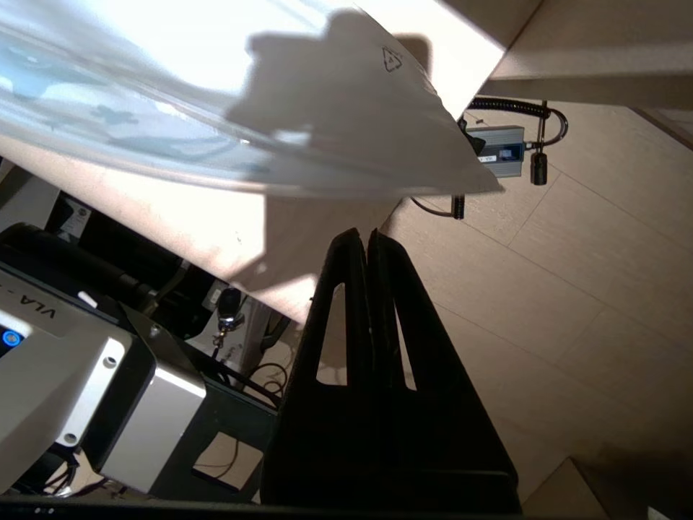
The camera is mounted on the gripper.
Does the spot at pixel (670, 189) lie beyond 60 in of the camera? No
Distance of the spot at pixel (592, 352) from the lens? Around 1.270 m
